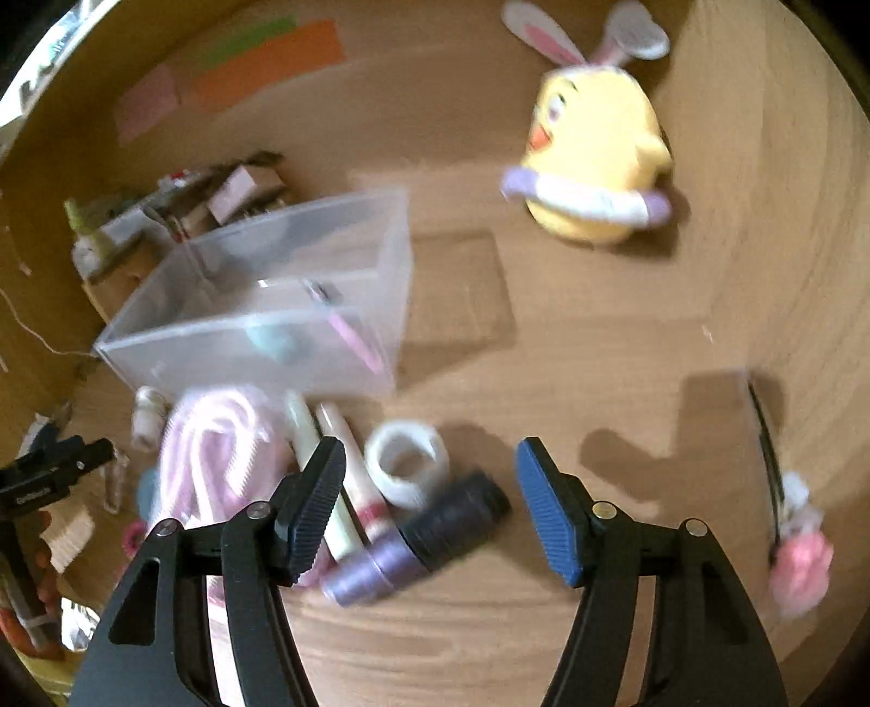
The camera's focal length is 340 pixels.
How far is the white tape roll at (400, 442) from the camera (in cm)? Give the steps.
Physical span ~ 3.7 cm
Edge pixels: (374, 484), (442, 440)
Span in the image = sqrt((442 - 374)**2 + (484 - 440)**2) = 81 px
Distance from the camera = focal length * physical span / span in the image = 340 * 3.7 / 81 = 15.5 cm
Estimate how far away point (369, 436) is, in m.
0.187
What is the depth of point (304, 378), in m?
0.196
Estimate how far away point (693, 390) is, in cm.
16.9
